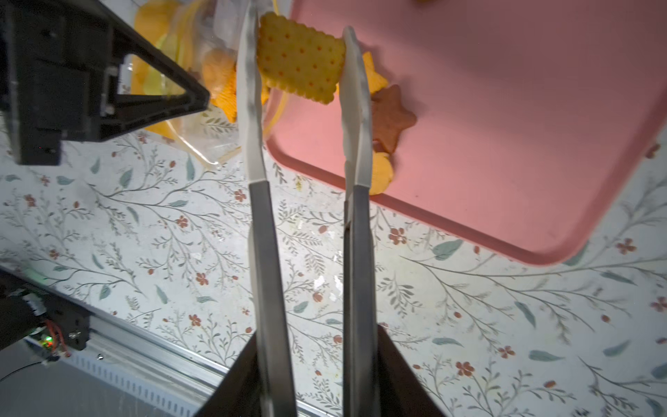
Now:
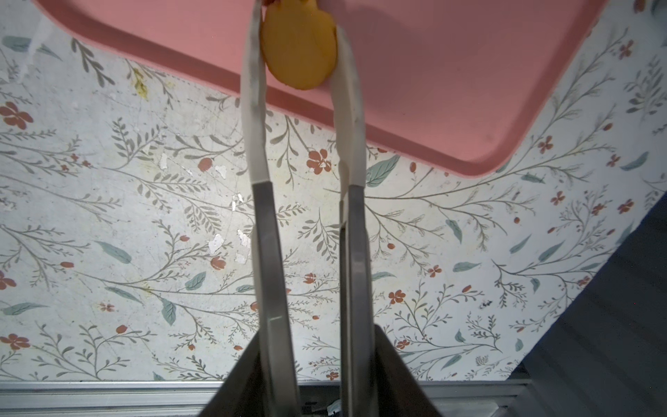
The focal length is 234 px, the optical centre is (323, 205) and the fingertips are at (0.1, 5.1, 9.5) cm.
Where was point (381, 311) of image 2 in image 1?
[449, 380]
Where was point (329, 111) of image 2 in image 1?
[406, 204]
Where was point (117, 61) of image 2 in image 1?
[290, 172]
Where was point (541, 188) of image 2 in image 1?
[632, 289]
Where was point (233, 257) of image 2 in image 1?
[328, 295]
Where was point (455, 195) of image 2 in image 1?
[523, 279]
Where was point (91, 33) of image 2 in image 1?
[284, 161]
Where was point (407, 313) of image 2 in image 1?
[477, 392]
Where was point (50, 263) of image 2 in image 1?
[227, 274]
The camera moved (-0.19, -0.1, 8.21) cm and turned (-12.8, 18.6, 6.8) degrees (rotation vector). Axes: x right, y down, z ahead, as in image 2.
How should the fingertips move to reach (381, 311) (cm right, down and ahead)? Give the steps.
Same point in image 1: (449, 380)
Lens distortion: small, but non-square pixels can throw off triangulation
Estimated depth ≈ 25.2 cm
Right of the camera ≈ 6.3 cm
Down from the camera ≈ 10.7 cm
From the fingertips = (right, down, depth) - fingertips = (6.3, 10.7, 25.2) - (0.1, 5.1, 9.5) = (6.2, 5.6, 15.7) cm
Is that point where the fingertips would close? no
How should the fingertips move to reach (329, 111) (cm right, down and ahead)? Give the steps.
Same point in image 1: (406, 204)
Lens distortion: small, but non-square pixels can throw off triangulation
Estimated depth ≈ 15.5 cm
Right of the camera ≈ 0.4 cm
Down from the camera ≈ -5.8 cm
From the fingertips = (right, down, depth) - fingertips = (0.4, -5.8, 15.5) - (0.1, 5.1, 9.5) = (0.3, -10.9, 6.0) cm
Is that point where the fingertips would close? no
